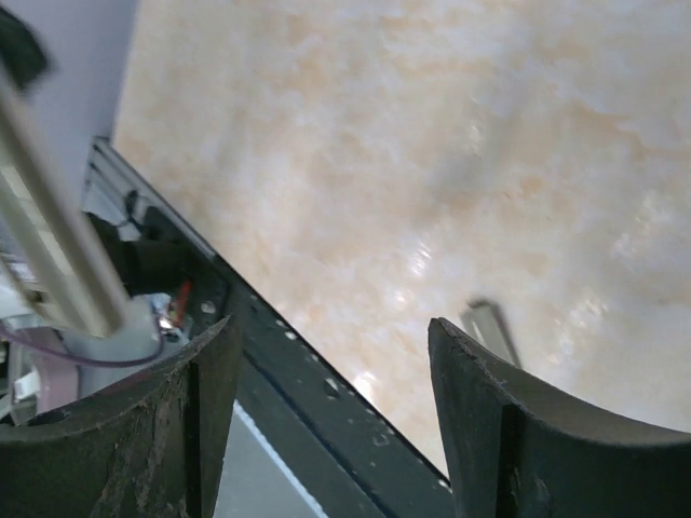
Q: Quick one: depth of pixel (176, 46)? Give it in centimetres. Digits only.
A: 55.6
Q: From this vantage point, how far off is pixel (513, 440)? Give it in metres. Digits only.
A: 0.076
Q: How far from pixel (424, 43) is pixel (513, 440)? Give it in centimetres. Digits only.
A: 32.0
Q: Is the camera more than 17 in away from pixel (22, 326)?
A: yes
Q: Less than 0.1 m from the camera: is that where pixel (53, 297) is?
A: no
